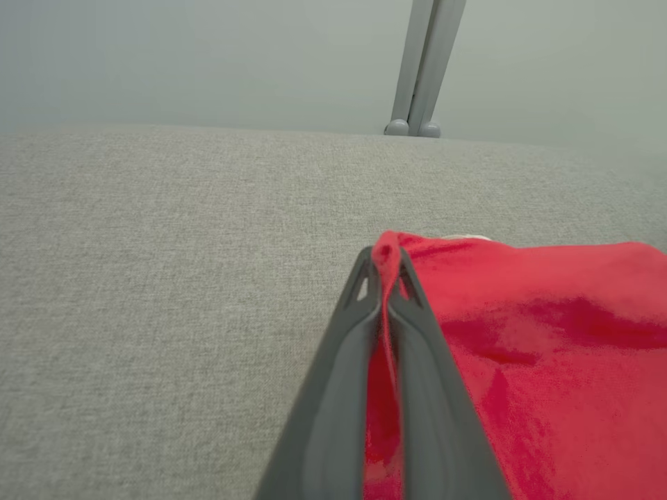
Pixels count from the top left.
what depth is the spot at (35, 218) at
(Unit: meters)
About 0.208 meters.

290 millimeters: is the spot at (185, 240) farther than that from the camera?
No.

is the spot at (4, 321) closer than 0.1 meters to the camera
No.

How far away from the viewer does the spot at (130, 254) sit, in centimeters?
It's about 19.1 centimeters away.

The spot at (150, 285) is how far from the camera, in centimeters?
Approximately 17.8 centimeters.

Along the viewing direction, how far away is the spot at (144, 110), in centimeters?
It's roughly 53.0 centimeters from the lens.

